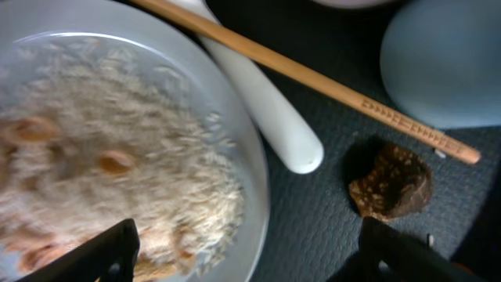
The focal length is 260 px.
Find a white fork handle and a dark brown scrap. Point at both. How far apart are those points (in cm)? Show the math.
White fork handle: pixel (287, 132), depth ≈ 13.1 cm
Dark brown scrap: pixel (390, 194), depth ≈ 12.3 cm
Offset across the image ≈ 5.8 cm
Depth offset = 13.1 − 12.3 = 0.8 cm
Total distance = √(offset across the image² + depth offset²) = √(5.8² + 0.8²) = 5.9 cm
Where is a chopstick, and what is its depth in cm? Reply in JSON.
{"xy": [264, 56], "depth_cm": 12.2}
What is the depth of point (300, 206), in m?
0.145
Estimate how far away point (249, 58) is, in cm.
12.8
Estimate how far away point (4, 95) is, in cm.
12.9
